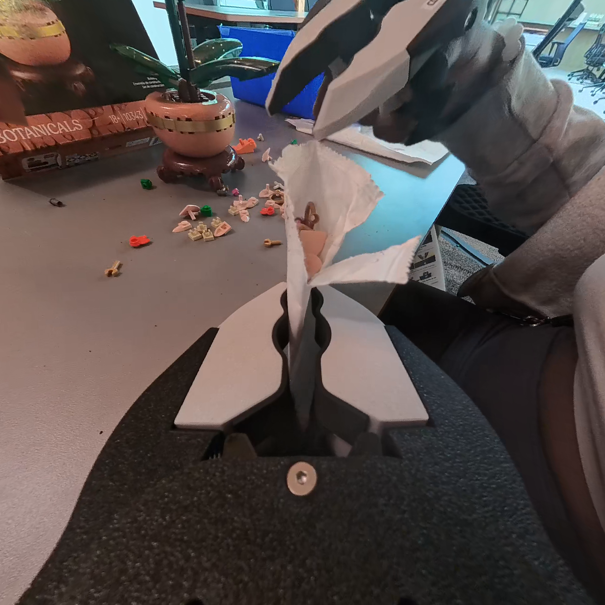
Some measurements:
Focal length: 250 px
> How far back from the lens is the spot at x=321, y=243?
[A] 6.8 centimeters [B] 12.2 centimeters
[B]
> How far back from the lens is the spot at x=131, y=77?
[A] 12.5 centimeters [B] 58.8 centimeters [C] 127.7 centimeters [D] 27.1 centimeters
[D]
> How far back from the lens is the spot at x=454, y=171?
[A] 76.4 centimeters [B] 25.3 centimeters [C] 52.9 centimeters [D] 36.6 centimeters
[D]
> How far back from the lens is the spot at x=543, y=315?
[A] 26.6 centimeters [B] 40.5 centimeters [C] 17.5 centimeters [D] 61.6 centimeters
[A]
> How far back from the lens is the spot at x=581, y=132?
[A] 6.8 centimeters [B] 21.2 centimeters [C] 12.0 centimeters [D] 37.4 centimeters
[B]
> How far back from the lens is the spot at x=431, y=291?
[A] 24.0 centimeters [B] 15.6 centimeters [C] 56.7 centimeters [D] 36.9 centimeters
[D]
